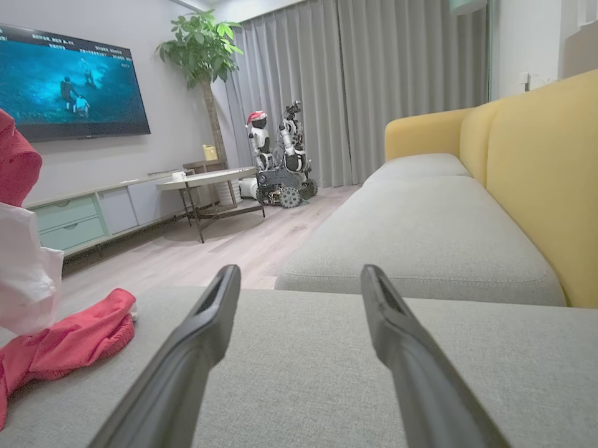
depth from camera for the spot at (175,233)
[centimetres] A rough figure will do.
267 cm

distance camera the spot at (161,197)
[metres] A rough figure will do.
2.57 m

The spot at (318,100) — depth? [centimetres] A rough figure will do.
371 cm

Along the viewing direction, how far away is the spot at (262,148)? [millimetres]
3747 mm

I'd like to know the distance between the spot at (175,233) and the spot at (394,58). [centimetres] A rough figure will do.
282 cm

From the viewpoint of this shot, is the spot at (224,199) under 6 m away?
yes

